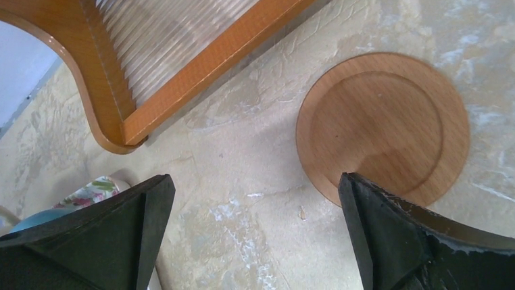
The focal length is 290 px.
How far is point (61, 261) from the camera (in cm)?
6.9
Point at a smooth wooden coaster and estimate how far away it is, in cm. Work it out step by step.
Pixel: (383, 128)
Edges: (296, 128), (470, 129)
Size in the image = √((470 - 296)² + (129 - 128)²) = 174 px
Physical size ≈ 8.9 cm
Depth = focal length · physical size / size in the image = 290 · 8.9 / 174 = 14.8 cm
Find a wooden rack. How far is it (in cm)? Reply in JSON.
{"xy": [205, 54], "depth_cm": 18.9}
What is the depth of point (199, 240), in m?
0.23
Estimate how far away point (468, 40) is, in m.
0.14
